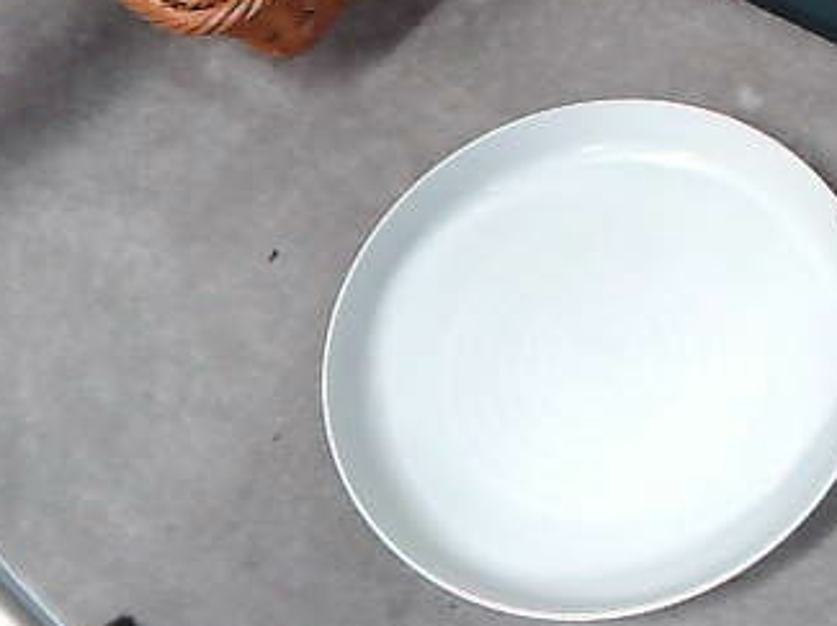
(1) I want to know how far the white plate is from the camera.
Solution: 393 mm
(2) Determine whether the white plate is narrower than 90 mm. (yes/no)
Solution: no
